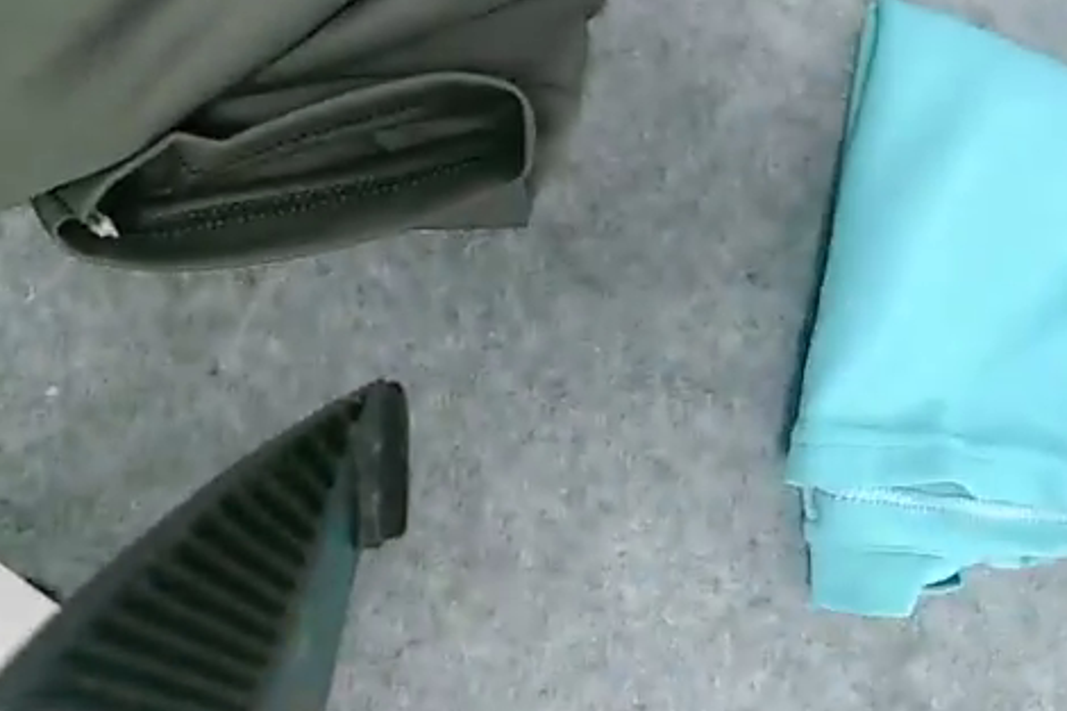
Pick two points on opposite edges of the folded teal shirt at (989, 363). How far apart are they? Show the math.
Real size ≈ 16.3 cm
Opposite edges: (989, 32), (989, 566)
Size in pixels = 566 - 32 = 534 px
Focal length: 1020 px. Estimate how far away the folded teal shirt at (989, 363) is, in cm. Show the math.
Distance = focal length * real size / size in pixels = 1020 * 16.3 / 534 = 31.1 cm
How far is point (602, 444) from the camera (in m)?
0.29
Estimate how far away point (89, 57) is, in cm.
21.9
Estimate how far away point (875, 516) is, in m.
0.29
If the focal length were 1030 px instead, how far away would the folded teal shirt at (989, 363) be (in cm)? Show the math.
Distance = focal length * real size / size in pixels = 1030 * 16.3 / 534 = 31.4 cm
